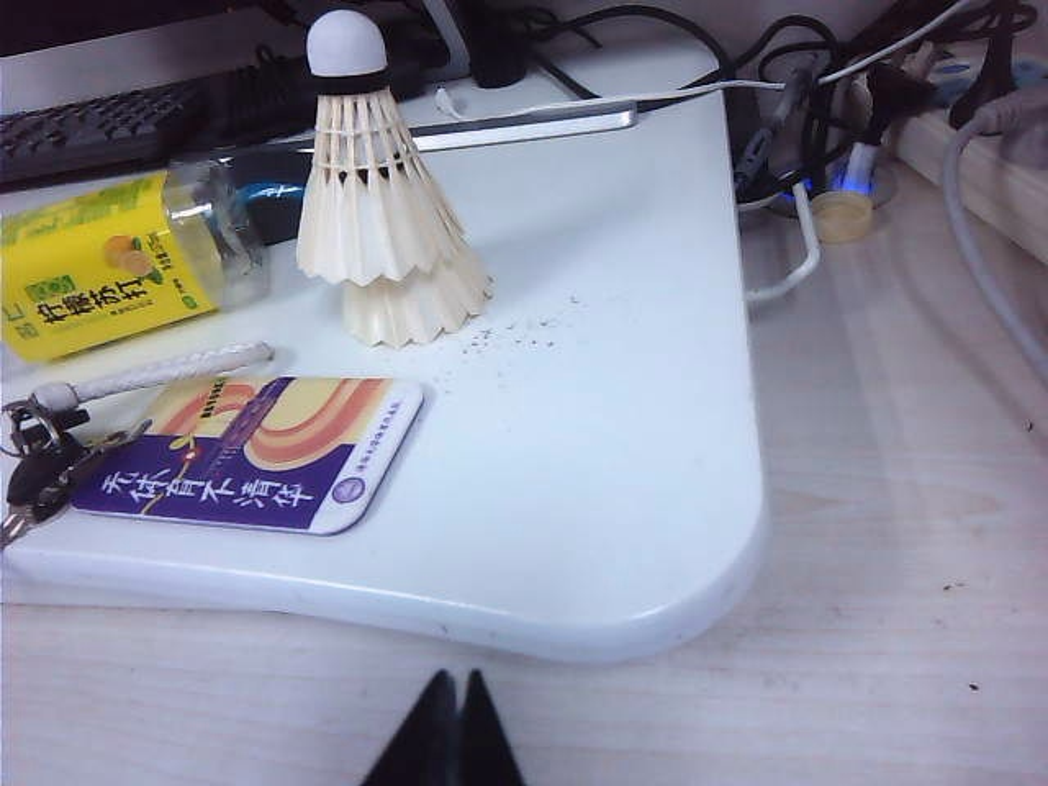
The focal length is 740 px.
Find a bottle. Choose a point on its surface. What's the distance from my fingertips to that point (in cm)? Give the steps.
Where the fingertips would meet: pixel (463, 680), depth: about 9.6 cm
Bottle: pixel (128, 257), depth: about 30.9 cm
Ahead = object depth - fingertip depth = 30.9 - 9.6 = 21.3 cm
Right of the fingertips: about -15.8 cm
Down from the fingertips: about -9.2 cm
Straight-line distance = sqrt(ahead^2 + right^2 + down^2) = sqrt(21.3^2 + (-15.8)^2 + (-9.2)^2) = 28.1 cm
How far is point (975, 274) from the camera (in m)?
0.294
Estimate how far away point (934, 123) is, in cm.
41.2
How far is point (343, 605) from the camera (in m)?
0.212
